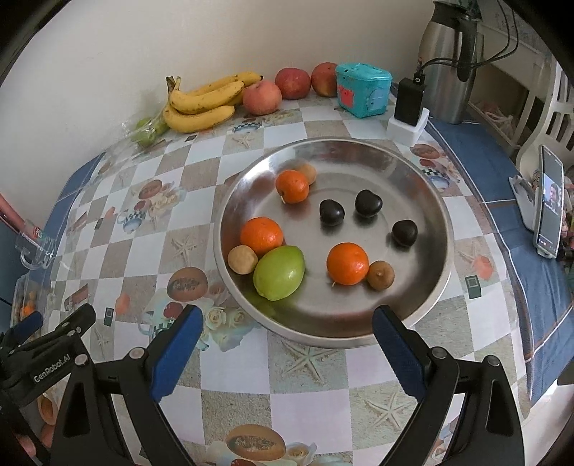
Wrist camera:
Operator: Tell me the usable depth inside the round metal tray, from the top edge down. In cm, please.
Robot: 3.2
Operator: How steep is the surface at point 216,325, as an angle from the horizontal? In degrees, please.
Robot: 0
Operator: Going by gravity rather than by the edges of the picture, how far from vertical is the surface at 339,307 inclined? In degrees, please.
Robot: 87
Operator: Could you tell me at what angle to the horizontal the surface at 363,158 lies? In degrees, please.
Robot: 54
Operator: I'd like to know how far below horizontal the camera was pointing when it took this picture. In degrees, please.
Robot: 58
